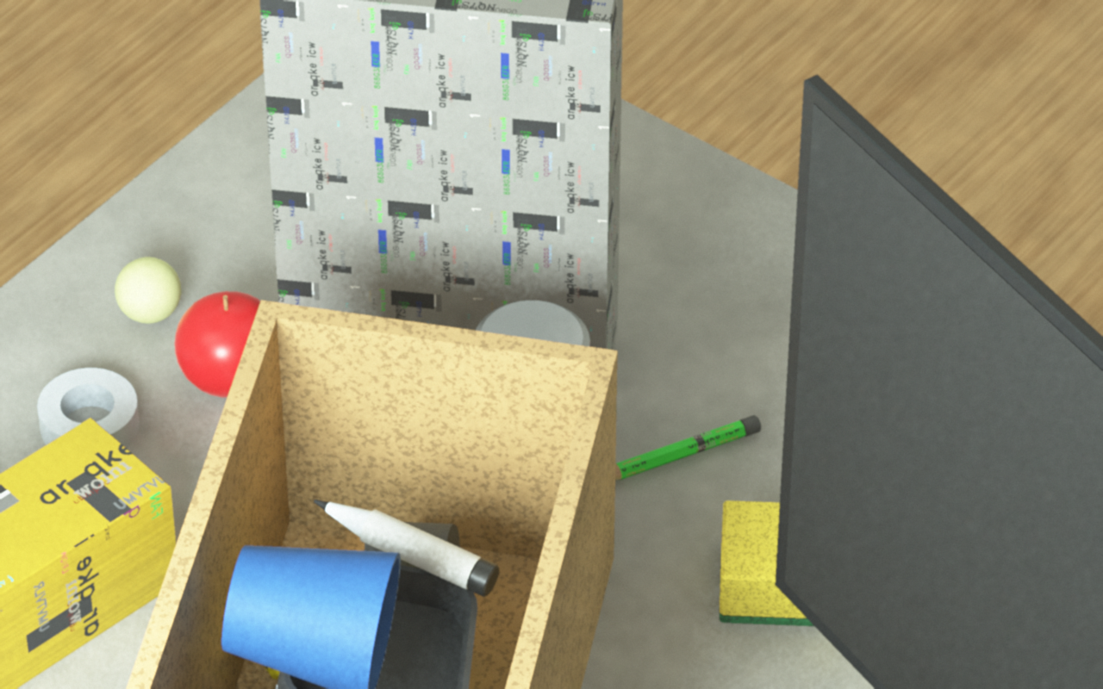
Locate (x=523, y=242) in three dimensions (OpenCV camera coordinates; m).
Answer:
(-0.016, -0.059, 2.474)

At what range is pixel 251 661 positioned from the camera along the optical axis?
2.408 metres

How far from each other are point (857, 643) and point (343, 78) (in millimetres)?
436

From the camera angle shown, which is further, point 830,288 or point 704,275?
point 704,275

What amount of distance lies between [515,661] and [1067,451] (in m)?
0.345

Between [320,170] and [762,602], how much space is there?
0.352 m

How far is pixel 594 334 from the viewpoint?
8.267 ft

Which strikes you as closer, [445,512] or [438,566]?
[438,566]

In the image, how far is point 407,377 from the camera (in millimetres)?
2376

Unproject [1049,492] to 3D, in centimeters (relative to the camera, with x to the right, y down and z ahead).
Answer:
(23.4, 6.9, 202.0)

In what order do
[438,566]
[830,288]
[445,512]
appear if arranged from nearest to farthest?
[830,288], [438,566], [445,512]

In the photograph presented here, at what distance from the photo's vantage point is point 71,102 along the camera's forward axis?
13.236 feet

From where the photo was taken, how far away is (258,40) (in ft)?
13.438

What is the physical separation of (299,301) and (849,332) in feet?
1.659

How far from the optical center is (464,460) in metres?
2.415

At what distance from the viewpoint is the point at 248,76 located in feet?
13.319

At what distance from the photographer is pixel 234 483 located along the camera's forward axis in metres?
2.314
